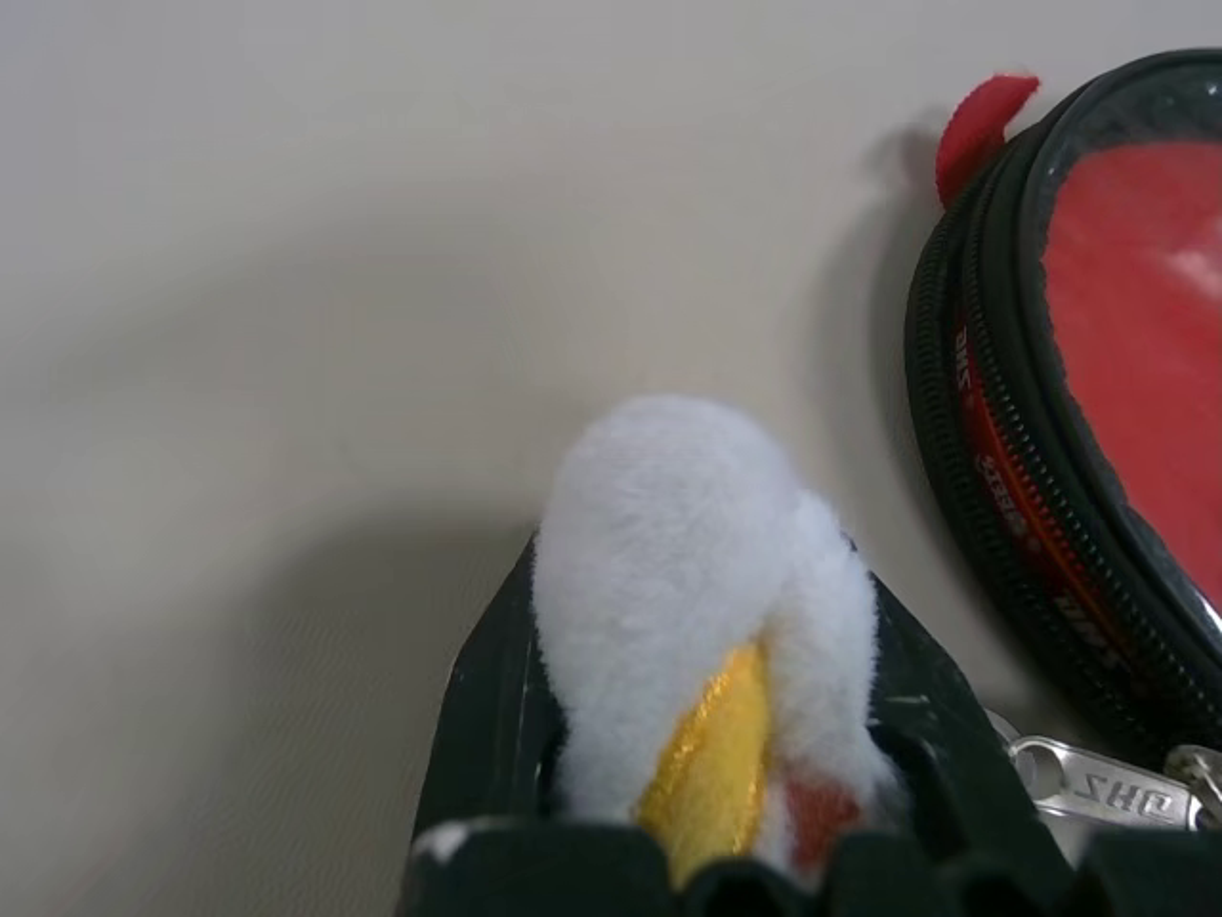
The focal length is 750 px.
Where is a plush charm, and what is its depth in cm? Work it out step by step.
Pixel: (707, 593)
Edge pixels: (546, 661), (875, 622)
Size in the image = √((875 − 546)² + (661 − 622)²) = 331 px
Real size ≈ 3.1 cm
Depth = focal length × real size ÷ size in the image = 750 × 3.1 ÷ 331 = 7.0 cm
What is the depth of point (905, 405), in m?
0.138
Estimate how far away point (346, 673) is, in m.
0.101
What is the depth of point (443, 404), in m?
0.122
